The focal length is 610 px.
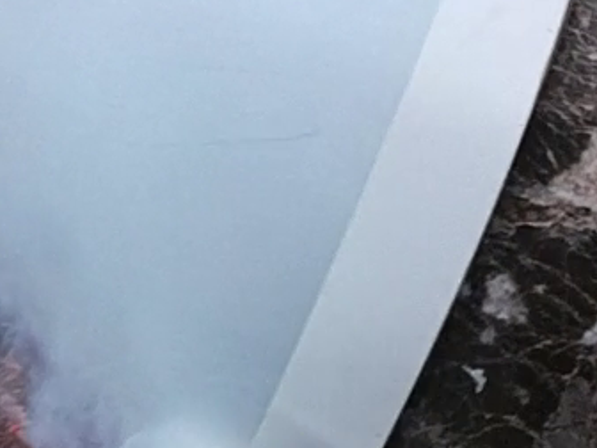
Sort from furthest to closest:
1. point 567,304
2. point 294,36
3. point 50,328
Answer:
point 50,328 → point 294,36 → point 567,304

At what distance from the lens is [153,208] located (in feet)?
0.482

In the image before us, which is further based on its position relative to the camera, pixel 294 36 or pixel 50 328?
pixel 50 328

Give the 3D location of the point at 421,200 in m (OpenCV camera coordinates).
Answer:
(0.024, -0.005, 0.118)

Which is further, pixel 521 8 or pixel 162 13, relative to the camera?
pixel 162 13

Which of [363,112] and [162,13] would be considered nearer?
[363,112]

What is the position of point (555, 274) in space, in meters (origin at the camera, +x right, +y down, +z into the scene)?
(0.050, 0.009, 0.110)

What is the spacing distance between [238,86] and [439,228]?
0.058 metres

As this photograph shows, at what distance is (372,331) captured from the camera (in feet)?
0.389

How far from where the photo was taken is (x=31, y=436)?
0.514ft

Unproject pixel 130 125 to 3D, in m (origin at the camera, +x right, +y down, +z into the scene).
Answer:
(-0.044, -0.026, 0.154)

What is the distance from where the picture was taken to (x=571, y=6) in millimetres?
114

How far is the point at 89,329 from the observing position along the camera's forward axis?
5.95 inches

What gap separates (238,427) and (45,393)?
64 mm

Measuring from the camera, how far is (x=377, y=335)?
4.63 inches

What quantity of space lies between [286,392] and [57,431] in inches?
2.88

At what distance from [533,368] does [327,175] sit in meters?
0.058

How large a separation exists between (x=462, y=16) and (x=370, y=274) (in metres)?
0.057

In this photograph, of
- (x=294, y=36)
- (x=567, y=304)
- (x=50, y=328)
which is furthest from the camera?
(x=50, y=328)

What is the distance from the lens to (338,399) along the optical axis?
0.391 ft

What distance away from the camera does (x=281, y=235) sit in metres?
0.131

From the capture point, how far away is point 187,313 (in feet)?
0.456

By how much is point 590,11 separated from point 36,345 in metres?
0.164
